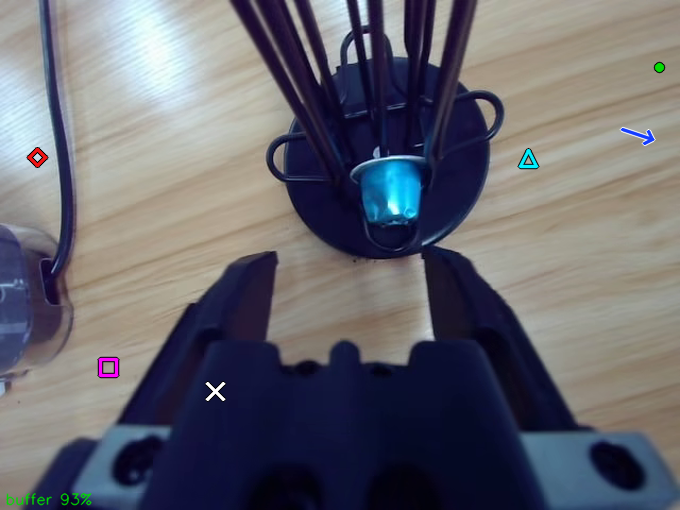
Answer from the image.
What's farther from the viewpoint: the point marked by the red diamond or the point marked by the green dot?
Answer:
The point marked by the red diamond
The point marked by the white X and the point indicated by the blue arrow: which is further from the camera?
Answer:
The point indicated by the blue arrow
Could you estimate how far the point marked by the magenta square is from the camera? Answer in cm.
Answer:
19.7 cm
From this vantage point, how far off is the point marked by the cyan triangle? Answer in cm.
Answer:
16.7 cm
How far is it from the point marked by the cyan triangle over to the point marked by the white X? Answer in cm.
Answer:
18.2 cm
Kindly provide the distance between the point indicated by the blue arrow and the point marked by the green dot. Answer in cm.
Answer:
4.2 cm
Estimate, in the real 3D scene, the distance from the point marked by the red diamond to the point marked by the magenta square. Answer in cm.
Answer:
15.8 cm
